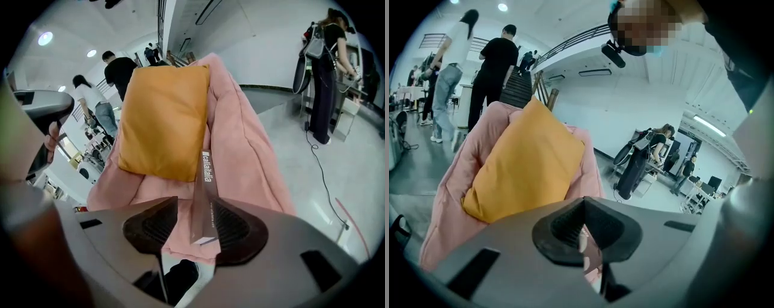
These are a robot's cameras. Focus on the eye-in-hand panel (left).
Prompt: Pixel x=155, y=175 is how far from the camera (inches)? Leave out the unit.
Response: 14.0

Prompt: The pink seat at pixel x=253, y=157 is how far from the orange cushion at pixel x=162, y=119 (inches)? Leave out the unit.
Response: 11.2

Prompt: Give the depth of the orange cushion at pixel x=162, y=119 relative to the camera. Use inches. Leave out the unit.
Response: 11.5

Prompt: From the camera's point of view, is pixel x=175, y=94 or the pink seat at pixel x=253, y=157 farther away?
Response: pixel x=175, y=94

